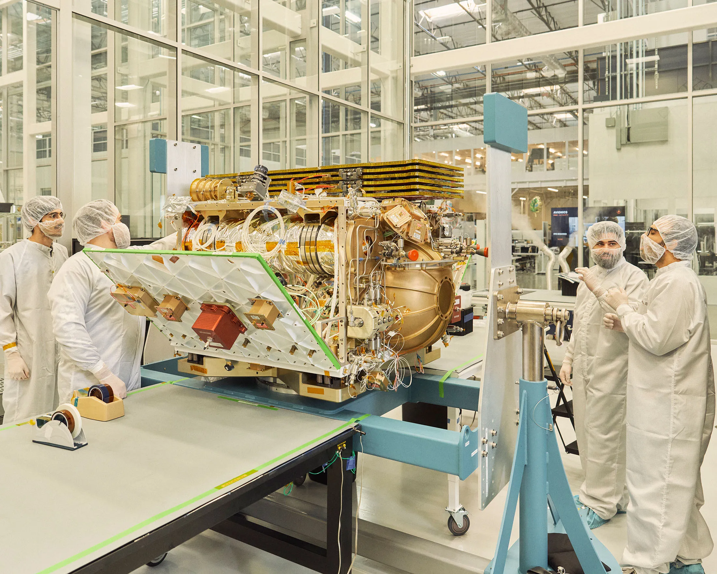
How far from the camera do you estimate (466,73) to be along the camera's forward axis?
800 cm

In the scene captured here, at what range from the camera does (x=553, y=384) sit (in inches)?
212

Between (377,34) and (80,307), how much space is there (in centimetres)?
650

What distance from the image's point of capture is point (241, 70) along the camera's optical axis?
5582 mm

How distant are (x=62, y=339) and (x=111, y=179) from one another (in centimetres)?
231

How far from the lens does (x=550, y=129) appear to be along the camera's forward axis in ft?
24.6

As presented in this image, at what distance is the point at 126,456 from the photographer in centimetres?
174

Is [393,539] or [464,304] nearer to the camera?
[393,539]

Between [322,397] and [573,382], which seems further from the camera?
[573,382]

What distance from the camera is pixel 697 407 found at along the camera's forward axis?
2.29m

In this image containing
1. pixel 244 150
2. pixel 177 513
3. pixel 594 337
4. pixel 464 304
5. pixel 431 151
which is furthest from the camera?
pixel 431 151

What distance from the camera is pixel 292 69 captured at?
6266mm

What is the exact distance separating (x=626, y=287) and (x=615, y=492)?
1.06m

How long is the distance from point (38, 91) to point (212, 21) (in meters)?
2.03

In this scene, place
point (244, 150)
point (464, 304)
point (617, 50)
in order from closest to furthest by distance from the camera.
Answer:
point (464, 304) → point (244, 150) → point (617, 50)

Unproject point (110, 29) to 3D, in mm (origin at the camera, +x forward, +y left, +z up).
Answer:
(4285, 1869, 1945)

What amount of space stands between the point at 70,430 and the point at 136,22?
380 centimetres

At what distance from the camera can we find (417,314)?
2.27 metres

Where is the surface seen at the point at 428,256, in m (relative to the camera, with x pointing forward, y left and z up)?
(2.31, -0.29, 0.12)

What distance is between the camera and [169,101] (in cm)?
480

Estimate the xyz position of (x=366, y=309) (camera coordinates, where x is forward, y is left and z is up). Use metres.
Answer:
(2.06, -0.03, -0.08)

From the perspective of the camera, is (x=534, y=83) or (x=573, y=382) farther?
(x=534, y=83)

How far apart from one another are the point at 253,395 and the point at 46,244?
1.56 meters
